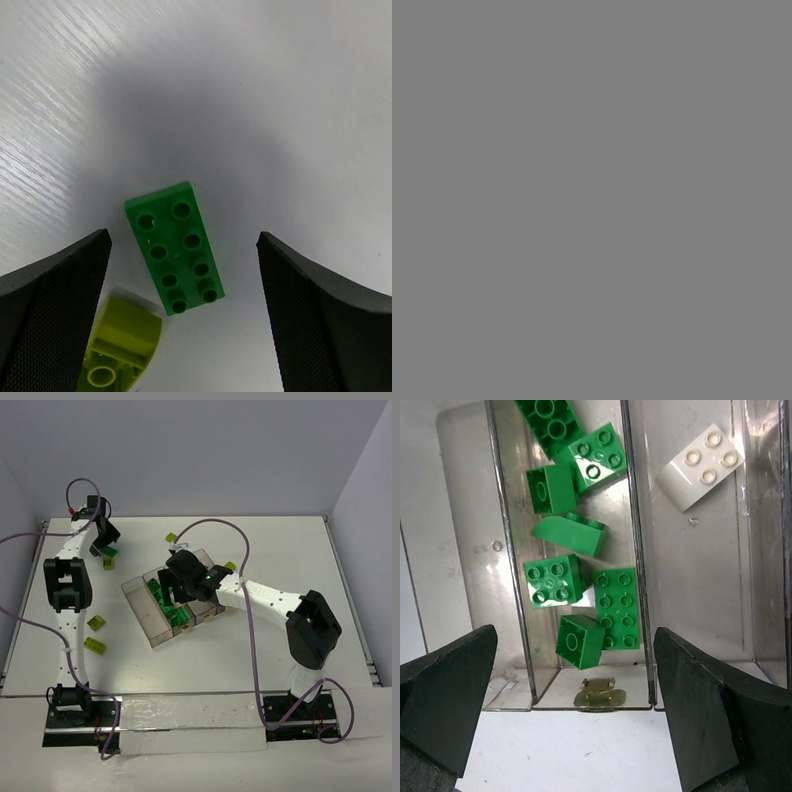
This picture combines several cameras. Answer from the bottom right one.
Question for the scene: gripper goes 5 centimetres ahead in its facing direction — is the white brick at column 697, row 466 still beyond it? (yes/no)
yes
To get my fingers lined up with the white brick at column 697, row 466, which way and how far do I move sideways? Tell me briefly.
About 7.7 centimetres right, I think.
